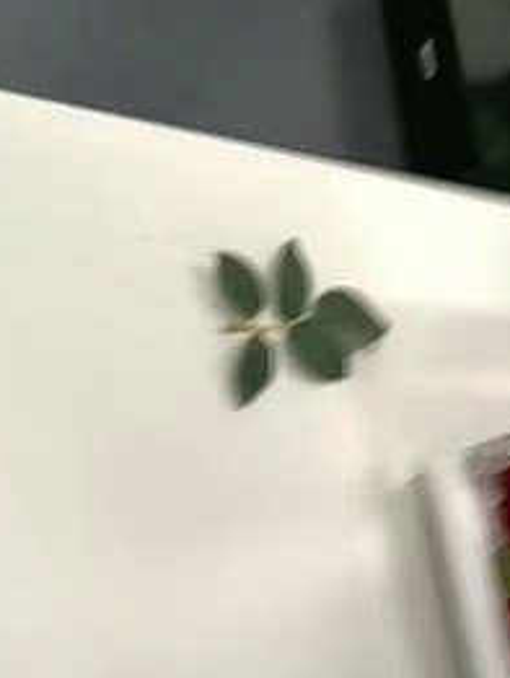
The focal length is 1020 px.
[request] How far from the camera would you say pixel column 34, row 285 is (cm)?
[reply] About 52.2 centimeters from the camera.
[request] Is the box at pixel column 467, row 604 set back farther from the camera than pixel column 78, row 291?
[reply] Yes
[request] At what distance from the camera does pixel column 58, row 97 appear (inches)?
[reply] 62.4 inches, roughly.
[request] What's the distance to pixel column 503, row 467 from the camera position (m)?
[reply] 0.711 meters from the camera.
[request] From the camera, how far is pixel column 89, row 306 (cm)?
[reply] Approximately 54.1 centimeters.
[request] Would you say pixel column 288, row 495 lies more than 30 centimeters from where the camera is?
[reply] Yes
